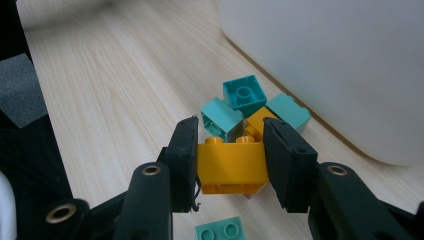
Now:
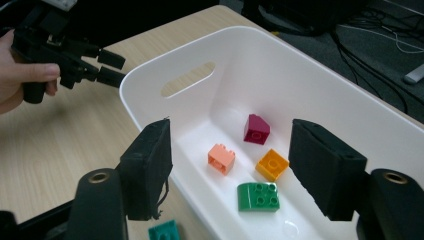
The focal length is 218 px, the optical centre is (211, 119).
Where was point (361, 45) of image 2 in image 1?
out of view
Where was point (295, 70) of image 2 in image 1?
out of view
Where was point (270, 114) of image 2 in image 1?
out of view
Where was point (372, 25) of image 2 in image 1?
out of view
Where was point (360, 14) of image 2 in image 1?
out of view
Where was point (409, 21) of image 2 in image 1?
out of view
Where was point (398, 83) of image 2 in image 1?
out of view
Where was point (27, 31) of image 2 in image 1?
out of view
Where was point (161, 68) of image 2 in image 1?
out of view
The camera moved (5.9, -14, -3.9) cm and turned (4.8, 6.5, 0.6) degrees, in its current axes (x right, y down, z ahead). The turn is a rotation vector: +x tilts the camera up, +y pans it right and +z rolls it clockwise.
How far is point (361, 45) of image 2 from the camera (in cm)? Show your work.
Match in image 1: out of view, so can't triangulate
Depth: about 158.1 cm
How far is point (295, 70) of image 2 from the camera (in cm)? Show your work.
Match in image 1: out of view, so can't triangulate
Depth: about 24.8 cm
